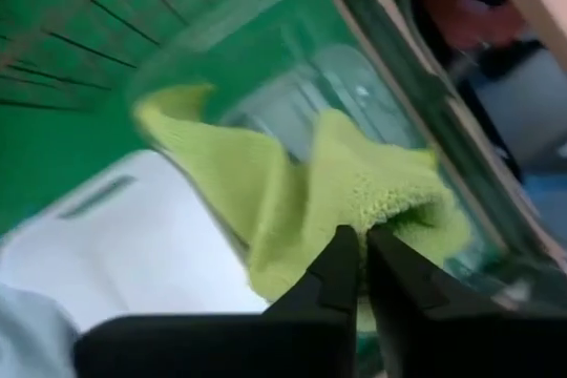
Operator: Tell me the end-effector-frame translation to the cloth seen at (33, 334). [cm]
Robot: You'd move 25.9 centimetres to the left, 16.1 centimetres down and 13.0 centimetres forward.
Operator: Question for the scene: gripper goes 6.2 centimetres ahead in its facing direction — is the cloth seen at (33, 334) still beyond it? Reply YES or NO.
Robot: YES
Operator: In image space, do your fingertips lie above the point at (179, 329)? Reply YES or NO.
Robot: YES.
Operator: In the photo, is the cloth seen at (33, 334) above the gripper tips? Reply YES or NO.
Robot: NO.
